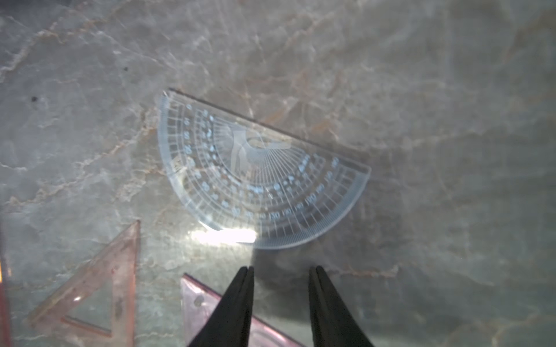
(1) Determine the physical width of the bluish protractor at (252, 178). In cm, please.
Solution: 5.4 cm
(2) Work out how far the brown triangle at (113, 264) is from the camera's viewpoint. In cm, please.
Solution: 11.7 cm
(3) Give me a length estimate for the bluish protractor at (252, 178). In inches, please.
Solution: 4.0 in
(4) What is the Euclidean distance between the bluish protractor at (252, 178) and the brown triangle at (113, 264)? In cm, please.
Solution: 10.0 cm
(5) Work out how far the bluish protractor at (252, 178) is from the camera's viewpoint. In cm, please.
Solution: 9.9 cm
